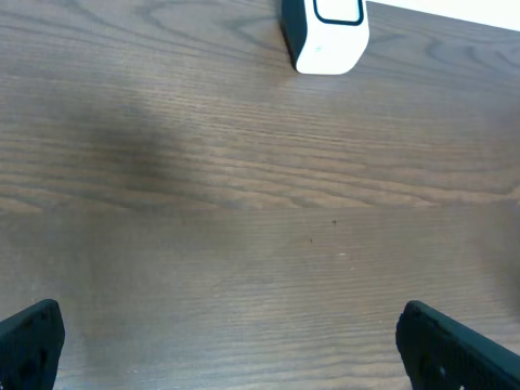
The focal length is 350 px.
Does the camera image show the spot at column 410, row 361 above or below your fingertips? below
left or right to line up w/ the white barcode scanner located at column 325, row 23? right
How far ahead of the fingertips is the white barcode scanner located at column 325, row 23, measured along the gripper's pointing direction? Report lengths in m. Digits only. 0.380
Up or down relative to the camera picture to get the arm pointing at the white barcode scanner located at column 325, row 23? up
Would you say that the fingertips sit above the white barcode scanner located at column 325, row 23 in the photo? no
